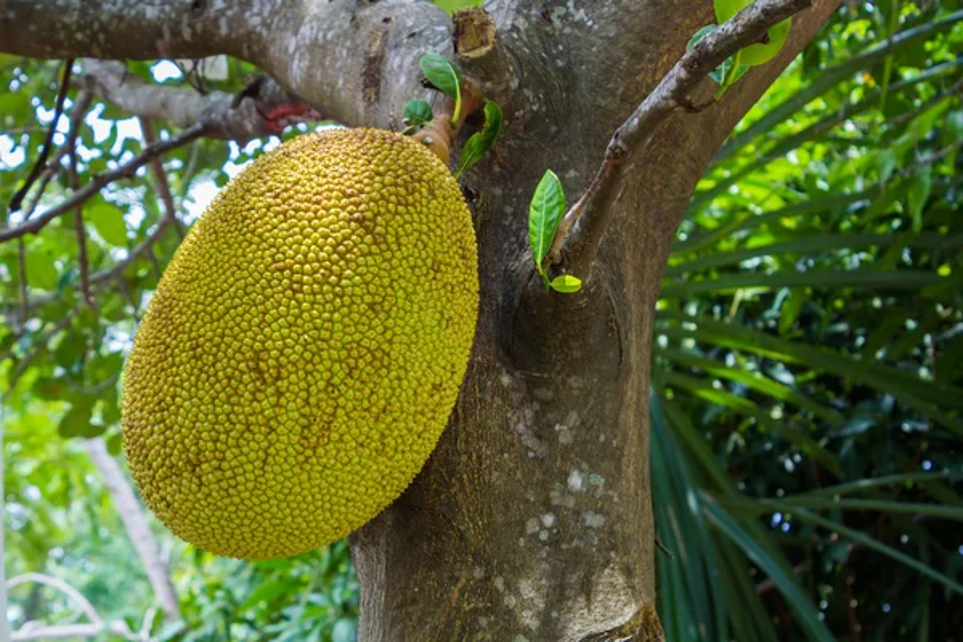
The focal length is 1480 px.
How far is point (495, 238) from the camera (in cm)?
139.7
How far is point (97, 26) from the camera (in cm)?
177.0
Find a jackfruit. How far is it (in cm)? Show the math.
Position in the image: (302, 347)
Edges: (199, 546), (411, 142)
Size in the image = sqrt((411 - 199)**2 + (546 - 142)**2) = 456 px
Real size ~ 40.0 cm
Depth = focal length * real size / size in the image = 1480 * 40.0 / 456 = 129.8 cm
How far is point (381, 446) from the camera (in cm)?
128.4
